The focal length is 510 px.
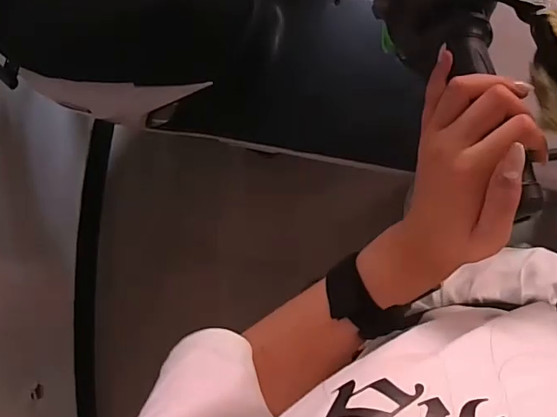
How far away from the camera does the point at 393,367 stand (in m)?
0.220

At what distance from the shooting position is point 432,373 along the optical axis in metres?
0.210

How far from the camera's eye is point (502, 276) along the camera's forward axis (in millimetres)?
400

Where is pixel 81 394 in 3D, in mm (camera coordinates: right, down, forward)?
(-871, 709, 1901)

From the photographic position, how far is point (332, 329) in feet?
1.075

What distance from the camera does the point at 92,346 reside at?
76.82 inches

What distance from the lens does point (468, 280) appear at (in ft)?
1.363

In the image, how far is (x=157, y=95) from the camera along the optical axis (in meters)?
1.256

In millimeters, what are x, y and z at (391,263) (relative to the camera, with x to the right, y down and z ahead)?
(75, 36, 328)

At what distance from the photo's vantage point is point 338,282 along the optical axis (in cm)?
34.7

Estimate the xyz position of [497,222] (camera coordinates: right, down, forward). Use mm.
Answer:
(117, 7, 255)

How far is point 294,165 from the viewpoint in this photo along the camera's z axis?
1360 mm
